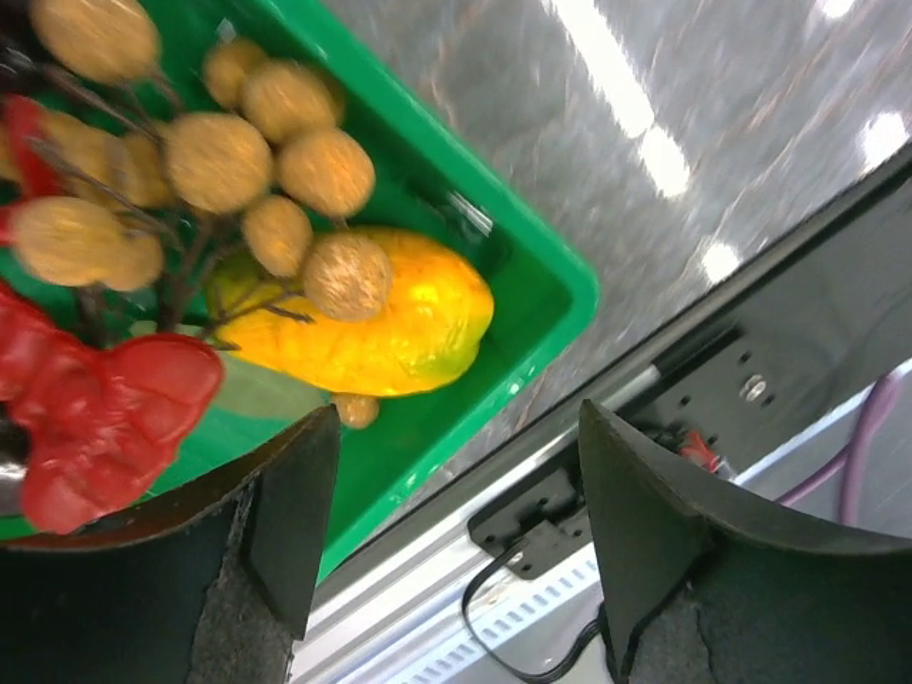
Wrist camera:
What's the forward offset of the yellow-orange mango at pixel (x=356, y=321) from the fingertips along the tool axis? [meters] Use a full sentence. The gripper's remaining advance to be level with the yellow-orange mango at pixel (x=356, y=321) is 0.046 meters.
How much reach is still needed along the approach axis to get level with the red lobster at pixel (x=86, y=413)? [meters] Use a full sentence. Along the gripper's pointing direction, the red lobster at pixel (x=86, y=413) lies ahead of the fingertips by 0.012 meters.
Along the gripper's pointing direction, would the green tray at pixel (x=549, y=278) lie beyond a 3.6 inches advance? nope
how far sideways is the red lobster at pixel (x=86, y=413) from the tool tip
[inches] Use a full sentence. To line the gripper up with the red lobster at pixel (x=86, y=413), it needs to move 4.5 inches left.
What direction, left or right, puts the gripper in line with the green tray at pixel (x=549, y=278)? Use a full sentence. To grasp the green tray at pixel (x=549, y=278), the jaws have to slide right.
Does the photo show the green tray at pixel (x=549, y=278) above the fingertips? Yep.
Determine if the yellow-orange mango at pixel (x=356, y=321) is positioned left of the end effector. yep
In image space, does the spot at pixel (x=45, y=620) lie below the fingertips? Yep.
